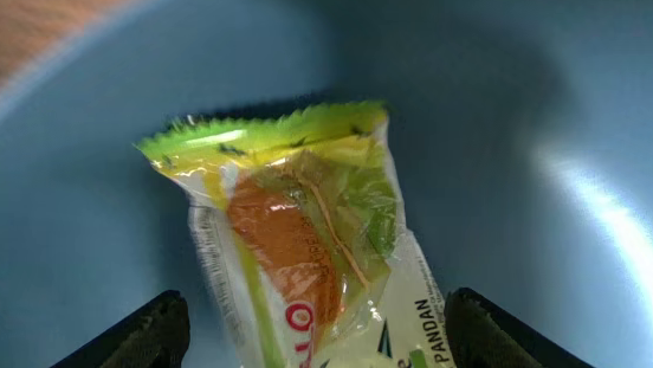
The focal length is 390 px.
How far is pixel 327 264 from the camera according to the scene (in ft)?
0.325

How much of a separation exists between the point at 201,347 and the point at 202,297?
0.045ft

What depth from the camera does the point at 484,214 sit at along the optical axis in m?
0.111

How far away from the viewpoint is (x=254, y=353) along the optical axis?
0.101 metres

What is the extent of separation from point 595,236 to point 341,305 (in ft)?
0.247

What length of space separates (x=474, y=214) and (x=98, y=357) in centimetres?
9.5

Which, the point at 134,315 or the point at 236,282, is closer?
the point at 134,315

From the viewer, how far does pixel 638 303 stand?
11.1 cm

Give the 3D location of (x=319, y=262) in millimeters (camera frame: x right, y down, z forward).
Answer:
(-2, 20, 99)

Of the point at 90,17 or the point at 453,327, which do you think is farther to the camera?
the point at 90,17

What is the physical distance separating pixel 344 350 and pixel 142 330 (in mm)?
50

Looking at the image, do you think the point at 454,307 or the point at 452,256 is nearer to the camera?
the point at 454,307

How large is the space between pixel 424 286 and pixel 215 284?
55mm

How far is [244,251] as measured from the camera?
0.327 ft

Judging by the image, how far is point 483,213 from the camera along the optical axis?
111 mm

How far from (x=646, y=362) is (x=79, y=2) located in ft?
0.629

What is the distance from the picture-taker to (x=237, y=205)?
100 millimetres

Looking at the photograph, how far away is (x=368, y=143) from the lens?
102 millimetres

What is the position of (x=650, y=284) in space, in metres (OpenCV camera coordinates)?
(0.091, 0.028, 0.111)

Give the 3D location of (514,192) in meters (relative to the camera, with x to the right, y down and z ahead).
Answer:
(0.053, 0.002, 0.111)

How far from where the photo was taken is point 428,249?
110 mm
